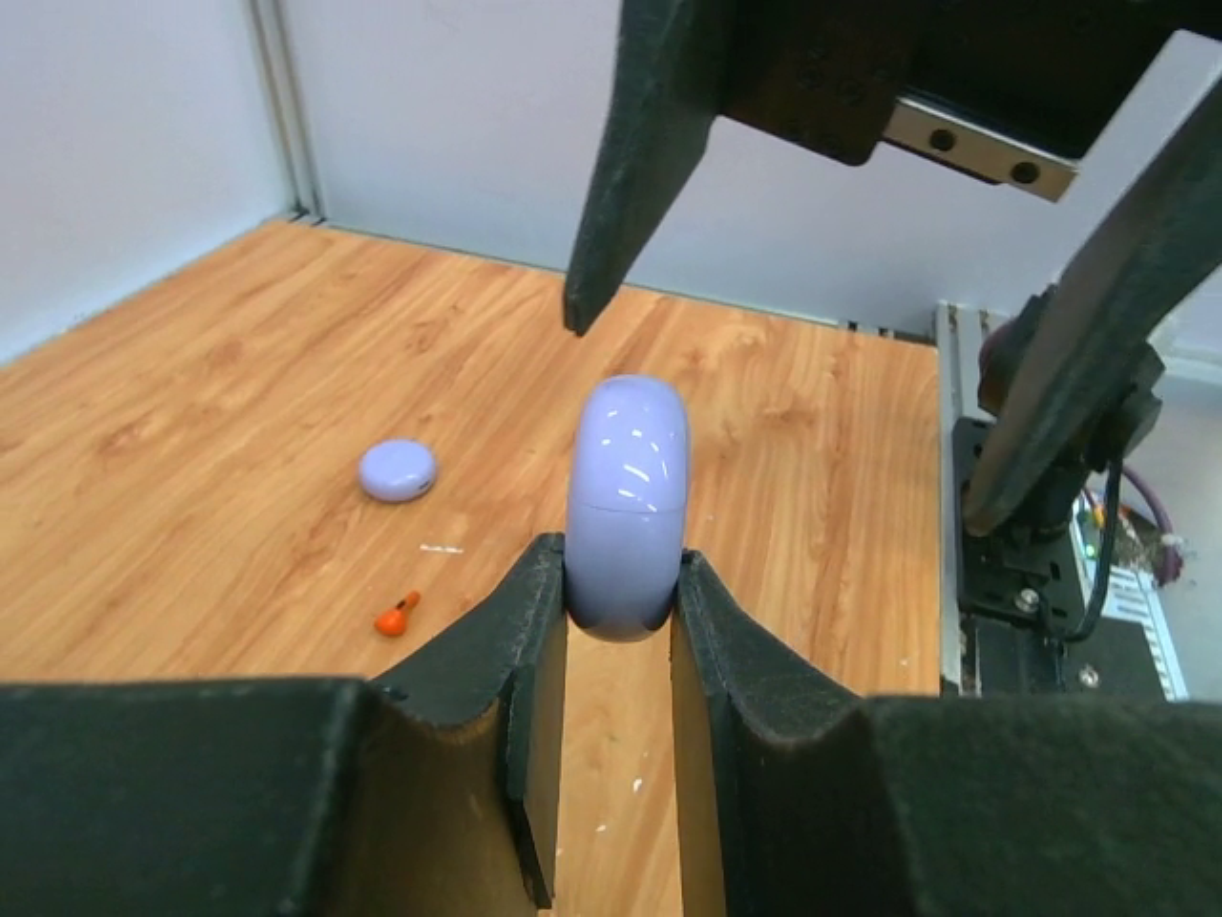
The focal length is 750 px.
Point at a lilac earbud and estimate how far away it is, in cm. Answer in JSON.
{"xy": [631, 457], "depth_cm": 12.2}
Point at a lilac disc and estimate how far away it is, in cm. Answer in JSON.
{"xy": [401, 467], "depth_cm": 48.1}
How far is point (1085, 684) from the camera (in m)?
0.395
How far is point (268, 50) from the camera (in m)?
0.778
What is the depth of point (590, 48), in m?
0.701
